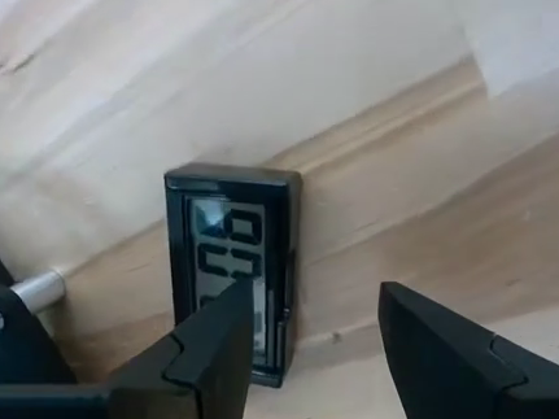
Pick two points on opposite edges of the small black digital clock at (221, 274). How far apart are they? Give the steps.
True size ~ 3.7 cm
Edge pixels: (171, 272), (294, 277)
Size in the image = sqrt((294 - 171)**2 + (277 - 272)**2) = 123 px
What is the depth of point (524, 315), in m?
0.123
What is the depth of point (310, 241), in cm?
13.3
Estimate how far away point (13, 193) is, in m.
0.156
